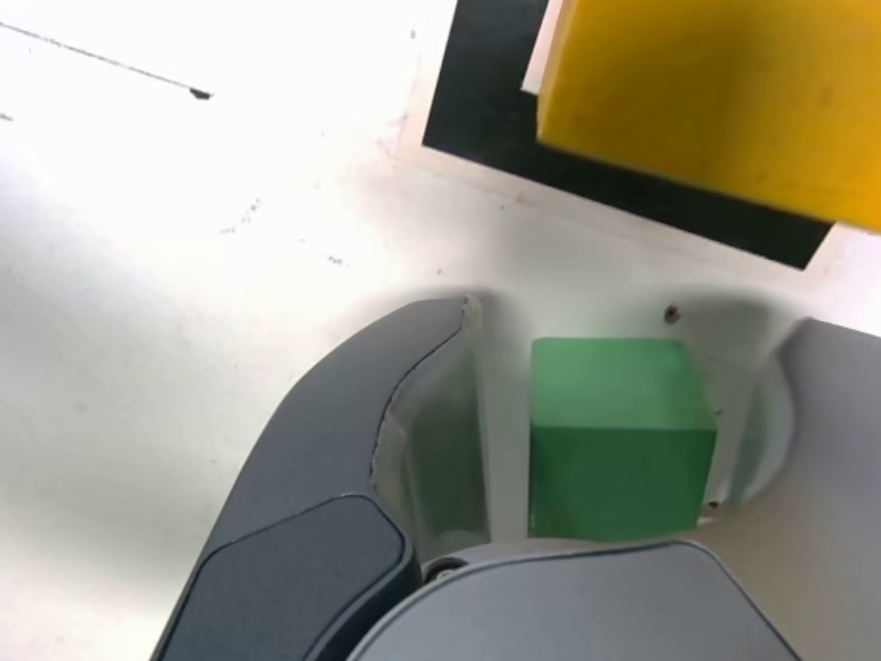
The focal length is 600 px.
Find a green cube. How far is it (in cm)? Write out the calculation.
Position in the image: (621, 415)
Endpoints: (530, 438), (713, 441)
Apparent size = sqrt((713 - 530)^2 + (441 - 438)^2) = 183 px
Physical size ≈ 3.7 cm
Depth = focal length * physical size / apparent size = 600 * 3.7 / 183 = 12.1 cm
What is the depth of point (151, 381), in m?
0.181
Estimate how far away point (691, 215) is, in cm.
14.1
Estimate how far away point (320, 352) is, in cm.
17.0
